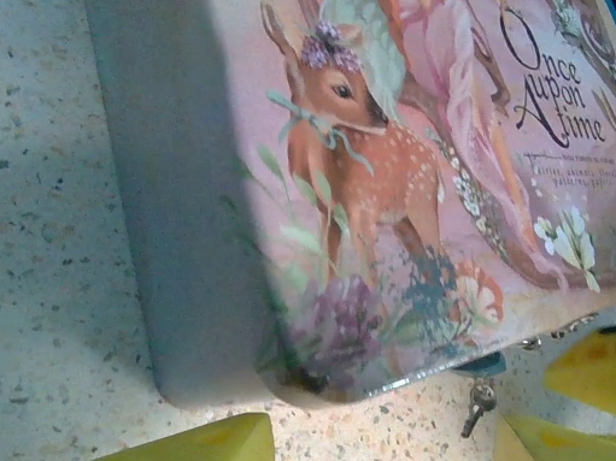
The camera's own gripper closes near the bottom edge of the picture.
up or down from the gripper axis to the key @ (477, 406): down
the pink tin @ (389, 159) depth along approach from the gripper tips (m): 0.047
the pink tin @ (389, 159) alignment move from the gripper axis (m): right 0.001, up 0.044
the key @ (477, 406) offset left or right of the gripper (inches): right 1.9
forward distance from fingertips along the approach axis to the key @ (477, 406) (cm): 11.1
